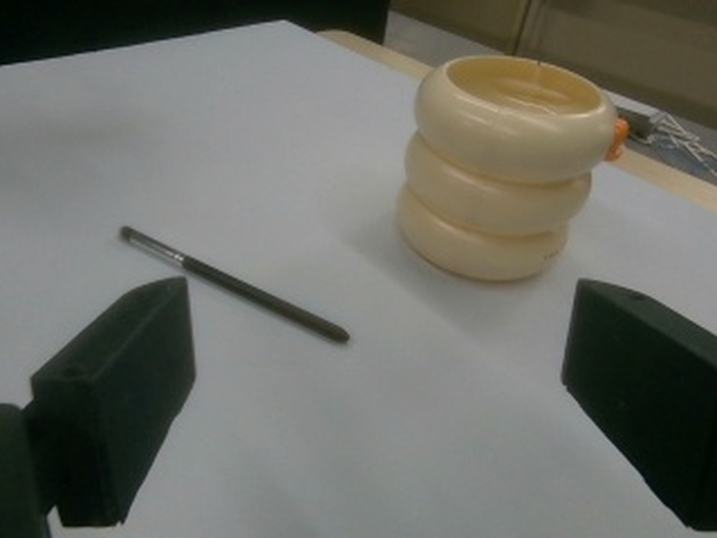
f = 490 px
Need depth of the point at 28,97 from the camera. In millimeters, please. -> Approximately 394mm
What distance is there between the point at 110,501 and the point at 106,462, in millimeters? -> Approximately 6mm
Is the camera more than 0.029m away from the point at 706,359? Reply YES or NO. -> YES
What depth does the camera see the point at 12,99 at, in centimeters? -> Approximately 38.9cm
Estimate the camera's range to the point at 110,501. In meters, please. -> Approximately 0.066m
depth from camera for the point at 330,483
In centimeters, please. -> Approximately 18.6cm
